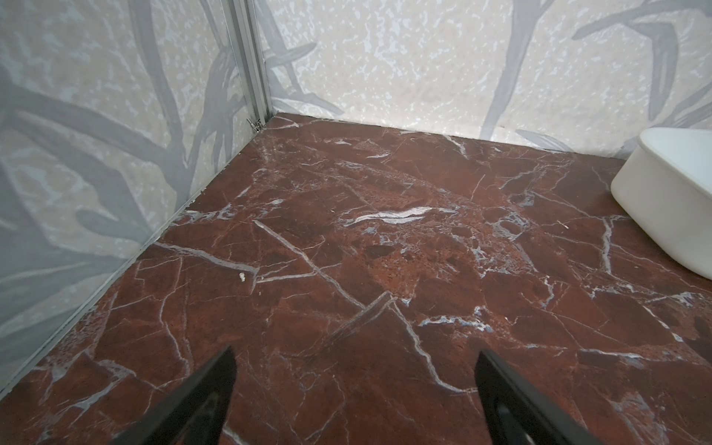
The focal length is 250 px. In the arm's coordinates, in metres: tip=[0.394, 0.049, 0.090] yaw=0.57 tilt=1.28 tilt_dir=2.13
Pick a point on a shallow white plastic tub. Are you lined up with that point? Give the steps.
Shallow white plastic tub: pixel (641, 187)
Spot straight below the gripper: (350, 414)
Offset right in the image ≈ 0.300 m
Offset up in the image ≈ 0.174 m
Image right, in the arm's axes = (cos(yaw), sin(yaw)) = (cos(0.57), sin(0.57)) = (0.842, 0.540)
Image up, in the arm's axes = (-sin(yaw), cos(yaw)) = (-0.540, 0.842)
Move = offset right * image right + offset up * image up = 0.300 * (0.842, 0.540) + 0.174 * (-0.540, 0.842) = (0.159, 0.309) m
Goal = tip + move = (0.394, 0.049) + (0.159, 0.309) = (0.553, 0.358) m
Length of the move = sqrt(0.159^2 + 0.309^2) = 0.348 m
Lined up (within 0.02 m)? 0.348 >= 0.02, so no
